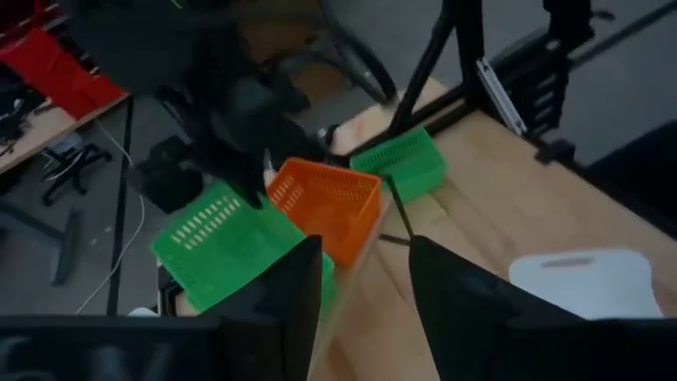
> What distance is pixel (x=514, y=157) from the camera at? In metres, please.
around 0.600 m
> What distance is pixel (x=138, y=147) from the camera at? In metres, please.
around 3.021 m
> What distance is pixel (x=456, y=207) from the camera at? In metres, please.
around 0.580 m
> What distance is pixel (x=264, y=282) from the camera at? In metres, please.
around 0.071 m
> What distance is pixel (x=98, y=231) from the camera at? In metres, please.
around 2.518 m
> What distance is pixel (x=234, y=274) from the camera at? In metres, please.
around 0.408 m
